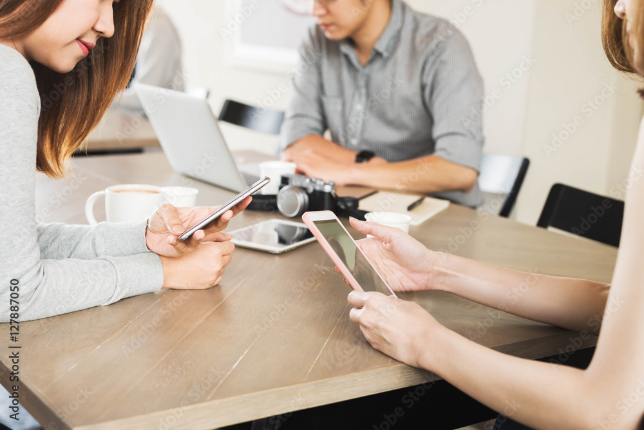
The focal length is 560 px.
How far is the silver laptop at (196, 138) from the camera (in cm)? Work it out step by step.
Edge pixels: (134, 84), (247, 187)
Physical size ~ 41.2 cm
Size in the image = sqrt((247 - 134)**2 + (187 - 84)**2) = 153 px
Distance = focal length * physical size / size in the image = 560 * 41.2 / 153 = 150.8 cm
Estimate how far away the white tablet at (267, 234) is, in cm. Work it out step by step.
Edge pixels: (235, 245), (305, 224)
Physical size ~ 14.9 cm
Size in the image = sqrt((305 - 235)**2 + (245 - 224)**2) = 73 px
Distance = focal length * physical size / size in the image = 560 * 14.9 / 73 = 114.3 cm
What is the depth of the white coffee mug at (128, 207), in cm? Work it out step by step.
Edge pixels: (84, 206), (163, 199)
Physical size ~ 15.3 cm
Size in the image = sqrt((163 - 84)**2 + (206 - 199)**2) = 79 px
Distance = focal length * physical size / size in the image = 560 * 15.3 / 79 = 108.5 cm
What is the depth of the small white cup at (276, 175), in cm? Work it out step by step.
Edge pixels: (259, 167), (296, 167)
Physical size ~ 9.9 cm
Size in the image = 296 - 259 = 37 px
Distance = focal length * physical size / size in the image = 560 * 9.9 / 37 = 149.8 cm
